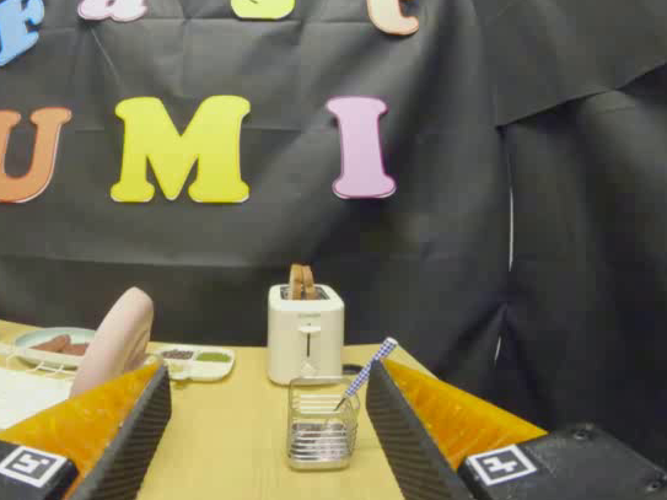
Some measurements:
> Estimate the camera's range to the small divided dish located at (198,360). Answer in millimetres.
677 mm.
> Need depth of the white toaster located at (305,332) from the camera. Answer in millimetres.
616 mm.
> What distance separates the point at (307,151) from the white toaster located at (305,332) in millimetres?
557 mm.
> Please report the distance between the lens and the point at (425,1). Answer in millimetres.
1023 mm.
> Judging from the image, how far is the point at (145,125) from the small divided dish located at (198,360) in millimetres?
662 mm.
> Roughly how far is the point at (183,449) from the point at (482,305) in the actual scene in millimetres?
891 mm.
> Check if the point at (145,125) is closer to camera than the point at (183,449). Write 1 for yes and 0 for no.
0
> How far does the point at (307,136) lie from the point of view of this shot in millimetres?
969 mm.
